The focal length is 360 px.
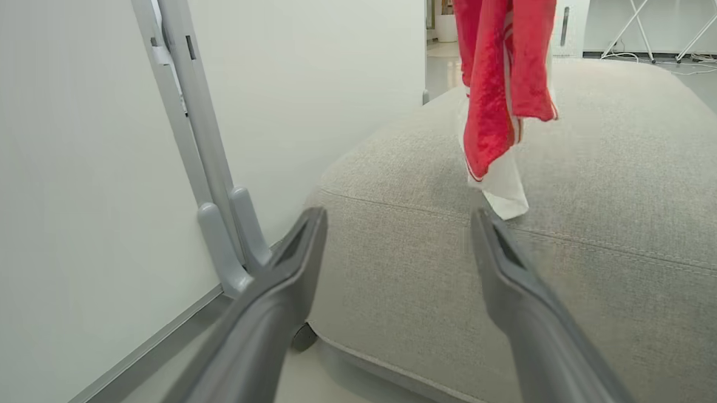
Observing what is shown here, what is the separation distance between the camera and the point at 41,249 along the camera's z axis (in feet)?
1.400

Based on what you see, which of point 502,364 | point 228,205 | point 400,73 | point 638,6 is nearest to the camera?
point 502,364

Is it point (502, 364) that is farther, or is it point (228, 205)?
point (228, 205)

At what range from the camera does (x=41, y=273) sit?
43.0 cm

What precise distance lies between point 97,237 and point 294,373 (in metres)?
0.327

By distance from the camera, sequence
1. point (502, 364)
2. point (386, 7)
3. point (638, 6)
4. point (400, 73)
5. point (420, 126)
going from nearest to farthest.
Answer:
1. point (502, 364)
2. point (420, 126)
3. point (386, 7)
4. point (400, 73)
5. point (638, 6)

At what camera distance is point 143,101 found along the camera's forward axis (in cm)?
50.0

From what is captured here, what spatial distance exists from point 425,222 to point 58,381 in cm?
49.3

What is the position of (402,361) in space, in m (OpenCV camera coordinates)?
(0.051, 0.183, 0.410)

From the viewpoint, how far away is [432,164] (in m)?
0.396

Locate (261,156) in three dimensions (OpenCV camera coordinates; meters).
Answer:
(-0.178, -0.083, 0.691)

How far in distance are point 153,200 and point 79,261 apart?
0.116m

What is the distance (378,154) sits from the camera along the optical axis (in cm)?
44.4

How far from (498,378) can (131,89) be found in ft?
1.810

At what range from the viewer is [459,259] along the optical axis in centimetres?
33.0

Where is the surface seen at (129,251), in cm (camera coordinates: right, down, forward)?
(-31.2, 6.8, 51.7)

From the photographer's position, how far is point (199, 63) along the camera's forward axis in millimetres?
559

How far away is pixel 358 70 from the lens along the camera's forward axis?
0.914m

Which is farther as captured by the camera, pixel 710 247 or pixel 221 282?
pixel 221 282

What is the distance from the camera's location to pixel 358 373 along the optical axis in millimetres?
549

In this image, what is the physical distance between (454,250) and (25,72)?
18.70 inches

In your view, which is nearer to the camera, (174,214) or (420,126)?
(420,126)

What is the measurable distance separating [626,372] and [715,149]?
0.848 feet
